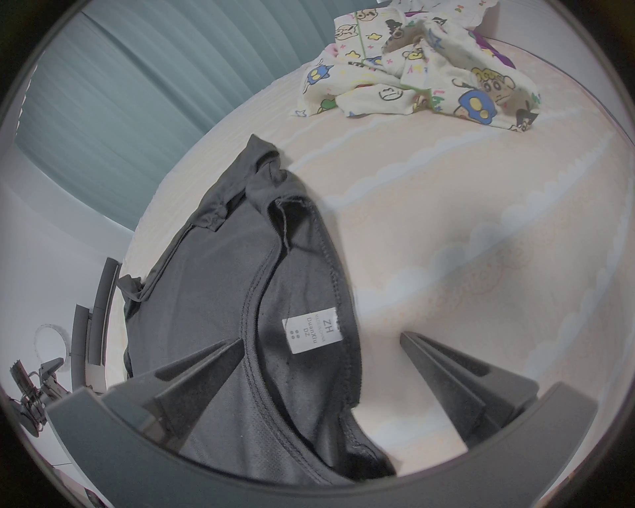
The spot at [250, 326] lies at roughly 109 millimetres from the camera.
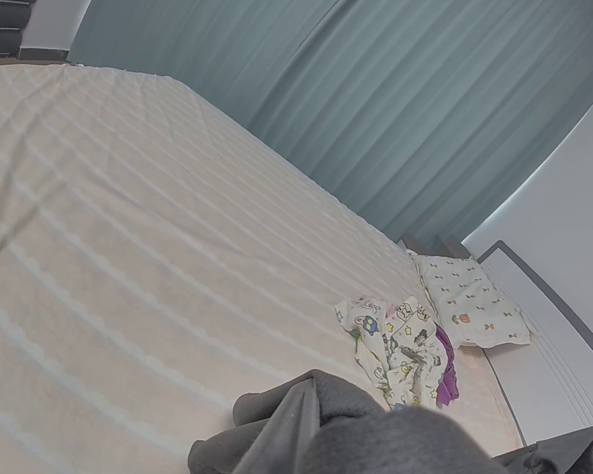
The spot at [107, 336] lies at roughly 272 millimetres from the camera.
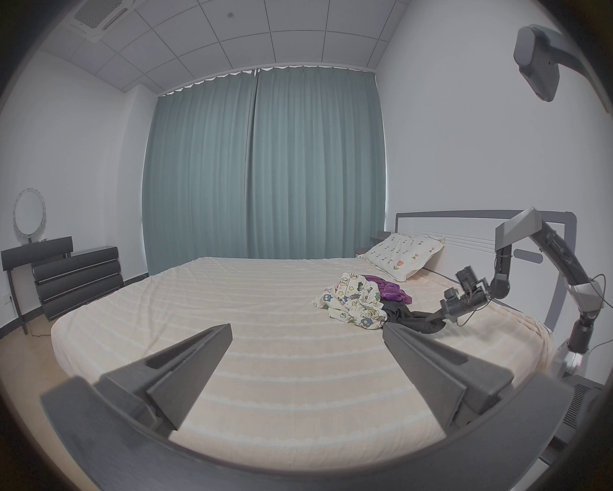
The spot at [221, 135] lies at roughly 1687 millimetres from the camera.
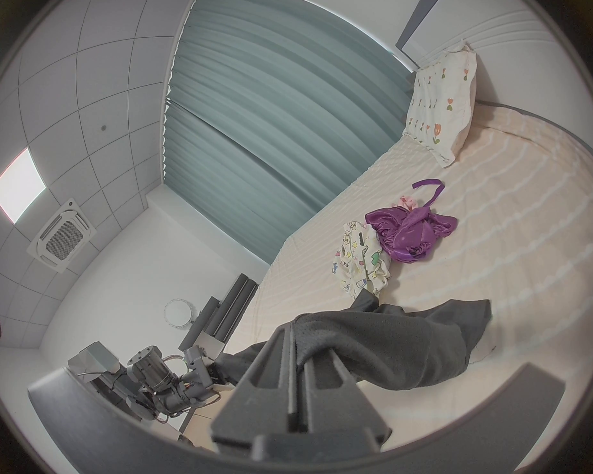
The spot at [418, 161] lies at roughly 614 millimetres from the camera.
